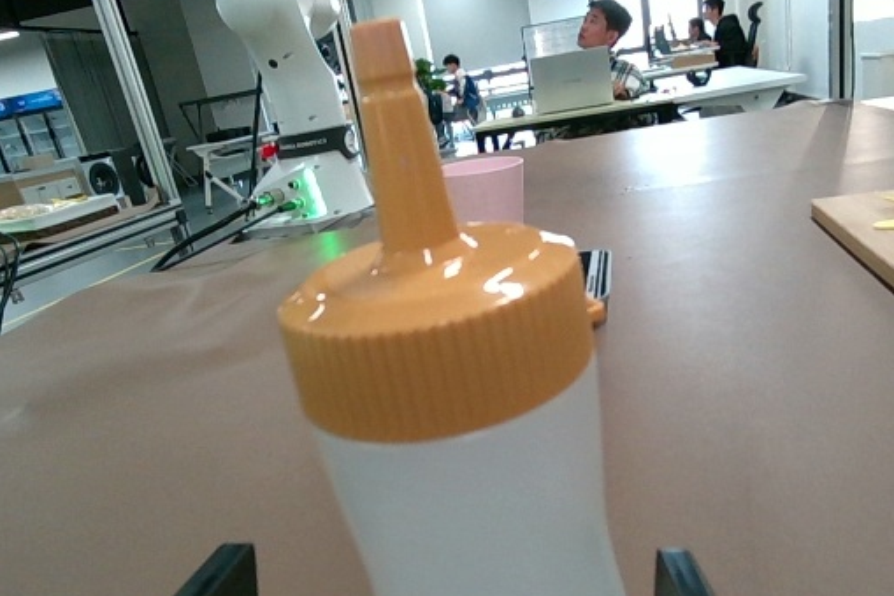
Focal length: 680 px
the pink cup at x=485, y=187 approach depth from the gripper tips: 36.1 centimetres
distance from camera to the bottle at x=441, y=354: 9.4 centimetres
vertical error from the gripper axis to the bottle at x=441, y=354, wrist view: up by 6.2 centimetres
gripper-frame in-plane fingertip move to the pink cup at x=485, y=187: left by 0.1 centimetres, up by 11.4 centimetres
